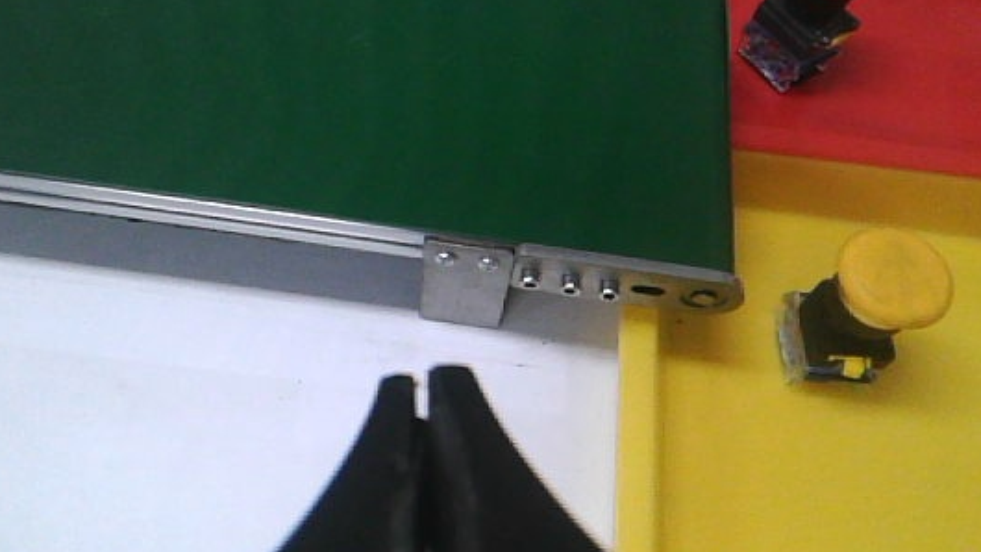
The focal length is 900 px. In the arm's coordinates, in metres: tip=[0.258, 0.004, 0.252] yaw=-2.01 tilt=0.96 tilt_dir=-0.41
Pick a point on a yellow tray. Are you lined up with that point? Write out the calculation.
Yellow tray: pixel (757, 530)
Spot straight below the gripper: below the image
Gap right in the image ≈ 0.108 m
Gap up in the image ≈ 0.045 m
Image right, in the arm's axes = (cos(yaw), sin(yaw)) = (cos(-2.01), sin(-2.01)) = (-0.425, -0.905)
Image up, in the arm's axes = (-sin(yaw), cos(yaw)) = (0.905, -0.425)
Move = gap right * image right + gap up * image up = 0.108 * (-0.425, -0.905) + 0.045 * (0.905, -0.425) = (-0.005, -0.117) m
Target = tip + move = (0.258, 0.004) + (-0.005, -0.117) = (0.253, -0.113) m
Distance to move = sqrt((-0.005)^2 + (-0.117)^2) = 0.117 m
Lined up (within 0.02 m)? 0.117 >= 0.02, so no
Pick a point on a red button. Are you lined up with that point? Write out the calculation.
Red button: pixel (813, 4)
Spot straight below the gripper: below the image
Gap right in the image ≈ 0.165 m
Gap up in the image ≈ 0.251 m
Image right, in the arm's axes = (cos(yaw), sin(yaw)) = (cos(-2.01), sin(-2.01)) = (-0.425, -0.905)
Image up, in the arm's axes = (-sin(yaw), cos(yaw)) = (0.905, -0.425)
Move = gap right * image right + gap up * image up = 0.165 * (-0.425, -0.905) + 0.251 * (0.905, -0.425) = (0.157, -0.256) m
Target = tip + move = (0.258, 0.004) + (0.157, -0.256) = (0.415, -0.252) m
Distance to move = sqrt(0.157^2 + (-0.256)^2) = 0.300 m
Lined up (within 0.02 m)? 0.300 >= 0.02, so no
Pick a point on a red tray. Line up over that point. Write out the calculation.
Red tray: pixel (926, 50)
Spot straight below the gripper: below the image
Gap right in the image ≈ 0.242 m
Gap up in the image ≈ 0.272 m
Image right, in the arm's axes = (cos(yaw), sin(yaw)) = (cos(-2.01), sin(-2.01)) = (-0.425, -0.905)
Image up, in the arm's axes = (-sin(yaw), cos(yaw)) = (0.905, -0.425)
Move = gap right * image right + gap up * image up = 0.242 * (-0.425, -0.905) + 0.272 * (0.905, -0.425) = (0.143, -0.335) m
Target = tip + move = (0.258, 0.004) + (0.143, -0.335) = (0.401, -0.331) m
Distance to move = sqrt(0.143^2 + (-0.335)^2) = 0.364 m
Already lined up (within 0.02 m)? 0.364 >= 0.02, so no
